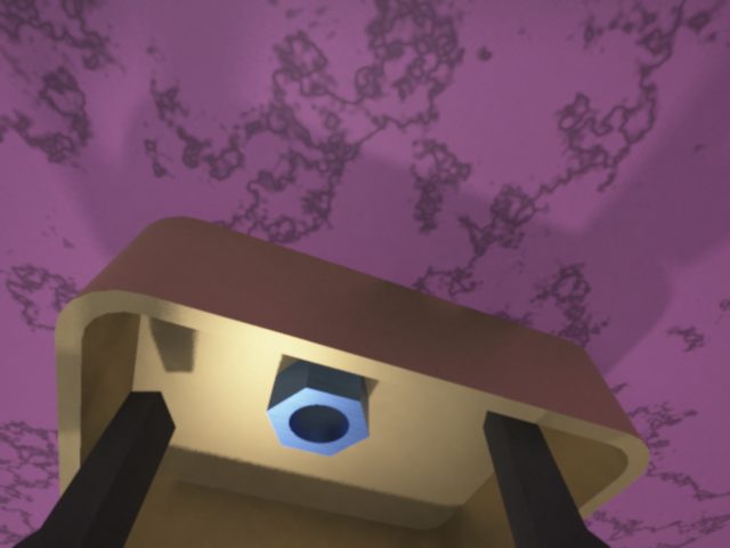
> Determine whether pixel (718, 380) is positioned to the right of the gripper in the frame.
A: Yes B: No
A
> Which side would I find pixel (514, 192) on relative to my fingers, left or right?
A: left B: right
B
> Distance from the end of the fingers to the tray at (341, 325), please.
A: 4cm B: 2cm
A
